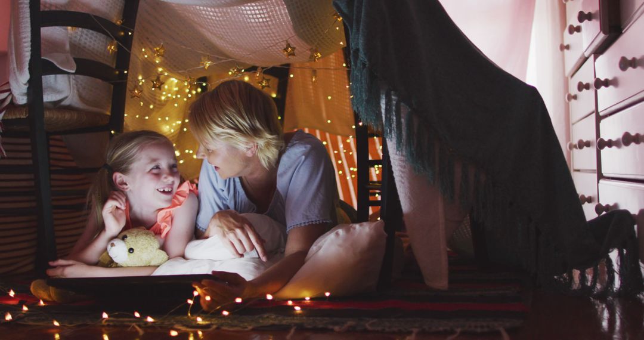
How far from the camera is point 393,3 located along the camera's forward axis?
1040mm

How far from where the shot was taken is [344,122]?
2021mm

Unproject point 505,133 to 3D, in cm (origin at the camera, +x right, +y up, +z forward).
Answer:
(37, 7, 108)

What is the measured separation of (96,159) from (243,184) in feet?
2.42

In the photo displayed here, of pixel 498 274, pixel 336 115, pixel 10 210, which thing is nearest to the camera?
pixel 498 274

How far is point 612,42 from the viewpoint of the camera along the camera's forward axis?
125 cm

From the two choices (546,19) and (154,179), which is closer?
(154,179)

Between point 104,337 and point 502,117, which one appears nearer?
point 104,337

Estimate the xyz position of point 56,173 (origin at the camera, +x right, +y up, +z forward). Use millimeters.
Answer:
(-883, -11, 1792)

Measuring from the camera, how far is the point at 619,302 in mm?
1002

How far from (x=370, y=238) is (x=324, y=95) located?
1018 millimetres

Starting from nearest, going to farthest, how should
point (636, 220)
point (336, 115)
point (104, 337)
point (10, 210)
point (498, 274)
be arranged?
point (104, 337)
point (636, 220)
point (498, 274)
point (10, 210)
point (336, 115)

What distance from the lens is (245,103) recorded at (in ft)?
4.11

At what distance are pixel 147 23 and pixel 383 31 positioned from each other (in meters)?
1.01

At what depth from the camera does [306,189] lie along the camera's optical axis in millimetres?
1210

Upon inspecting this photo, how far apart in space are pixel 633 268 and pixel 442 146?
43 centimetres

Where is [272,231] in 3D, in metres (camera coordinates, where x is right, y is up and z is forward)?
(-0.12, -0.15, 1.29)

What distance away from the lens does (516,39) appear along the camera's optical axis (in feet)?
7.26

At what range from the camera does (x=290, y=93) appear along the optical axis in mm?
2049

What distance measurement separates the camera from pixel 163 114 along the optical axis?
74.7 inches

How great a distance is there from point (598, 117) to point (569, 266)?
514mm

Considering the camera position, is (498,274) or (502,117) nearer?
(502,117)

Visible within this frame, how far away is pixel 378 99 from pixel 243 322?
0.48 metres
